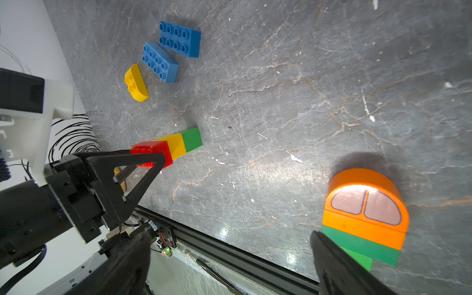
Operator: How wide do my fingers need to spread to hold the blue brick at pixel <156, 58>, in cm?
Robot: ~3.6 cm.
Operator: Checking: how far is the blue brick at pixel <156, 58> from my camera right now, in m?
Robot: ~0.268 m.
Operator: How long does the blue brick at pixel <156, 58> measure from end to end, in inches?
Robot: ~2.8 in.
